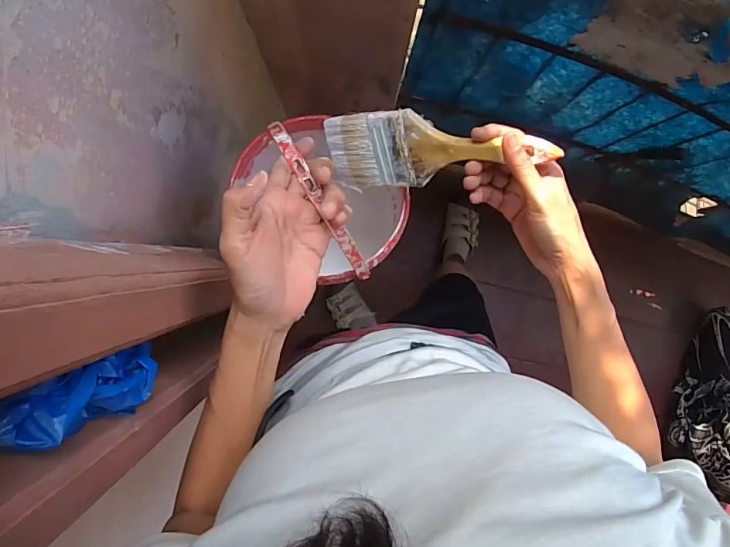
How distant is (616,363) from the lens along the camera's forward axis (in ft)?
1.196

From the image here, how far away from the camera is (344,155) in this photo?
0.430 metres

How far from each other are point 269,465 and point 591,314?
28.5cm

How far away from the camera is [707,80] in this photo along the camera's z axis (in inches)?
18.17

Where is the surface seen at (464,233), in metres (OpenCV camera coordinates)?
(0.280, -0.112, 1.319)

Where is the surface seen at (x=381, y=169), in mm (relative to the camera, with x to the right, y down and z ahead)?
(16, -94, 424)

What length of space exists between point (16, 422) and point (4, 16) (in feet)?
0.758

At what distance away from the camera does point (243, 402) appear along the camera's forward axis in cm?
34.6

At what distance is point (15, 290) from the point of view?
139 mm

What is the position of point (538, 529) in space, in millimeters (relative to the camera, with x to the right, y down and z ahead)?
(78, 110, 176)

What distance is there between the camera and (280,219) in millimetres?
338

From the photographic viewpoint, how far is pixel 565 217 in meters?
0.359

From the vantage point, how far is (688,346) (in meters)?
1.459

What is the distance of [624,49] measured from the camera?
48.0 cm

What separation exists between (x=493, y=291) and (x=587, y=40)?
94.6 cm
